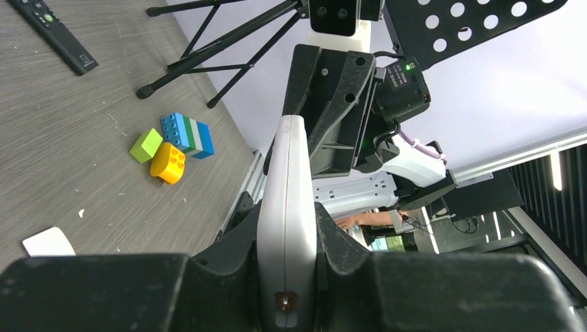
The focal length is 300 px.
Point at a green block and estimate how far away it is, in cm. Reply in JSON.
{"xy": [143, 150], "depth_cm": 43.7}
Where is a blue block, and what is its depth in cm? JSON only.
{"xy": [172, 122], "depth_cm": 52.3}
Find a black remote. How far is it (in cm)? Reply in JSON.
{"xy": [54, 34], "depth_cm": 37.6}
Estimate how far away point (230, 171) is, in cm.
70.5
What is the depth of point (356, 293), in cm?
4.5
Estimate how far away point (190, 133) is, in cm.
54.7
